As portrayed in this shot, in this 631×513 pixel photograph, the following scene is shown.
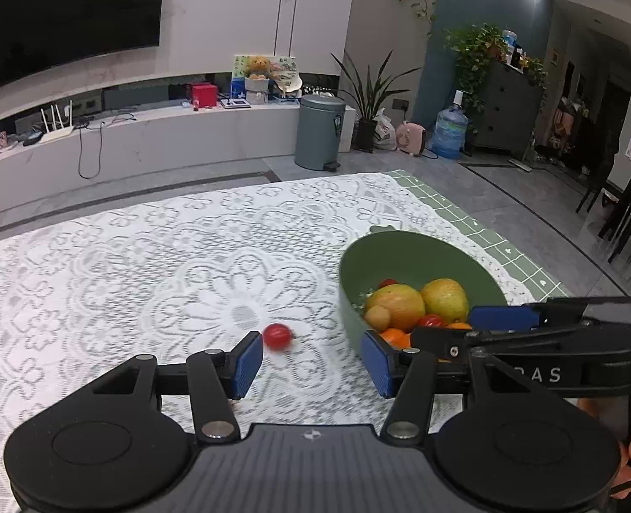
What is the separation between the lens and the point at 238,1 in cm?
133.8

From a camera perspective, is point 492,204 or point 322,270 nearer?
point 322,270

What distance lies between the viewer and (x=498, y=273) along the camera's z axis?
19.21 inches

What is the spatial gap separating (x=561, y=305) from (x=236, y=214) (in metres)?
0.480

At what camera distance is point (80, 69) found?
1133mm

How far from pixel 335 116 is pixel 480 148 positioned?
6.489 ft

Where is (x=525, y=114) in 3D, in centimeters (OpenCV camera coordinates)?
(223.8, -152.3, 255.6)

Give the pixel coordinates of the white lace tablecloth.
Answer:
[140,276]

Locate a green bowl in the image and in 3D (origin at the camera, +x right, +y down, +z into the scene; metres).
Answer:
(402, 251), at (0.112, -0.007, 0.395)

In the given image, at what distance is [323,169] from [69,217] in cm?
139.6

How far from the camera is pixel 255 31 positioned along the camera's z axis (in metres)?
1.511

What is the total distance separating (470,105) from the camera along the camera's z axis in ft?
7.473

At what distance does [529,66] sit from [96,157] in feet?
12.894

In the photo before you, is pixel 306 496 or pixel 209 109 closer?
pixel 306 496

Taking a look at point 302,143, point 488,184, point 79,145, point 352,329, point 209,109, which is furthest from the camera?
point 488,184

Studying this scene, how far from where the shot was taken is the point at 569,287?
122.9cm

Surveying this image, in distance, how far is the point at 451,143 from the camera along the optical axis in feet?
7.531

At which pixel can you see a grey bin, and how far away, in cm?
[319,133], 162.6 cm

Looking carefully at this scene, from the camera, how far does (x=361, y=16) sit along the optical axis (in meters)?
1.686

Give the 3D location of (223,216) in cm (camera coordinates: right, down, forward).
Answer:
(-15.5, -6.8, 51.4)
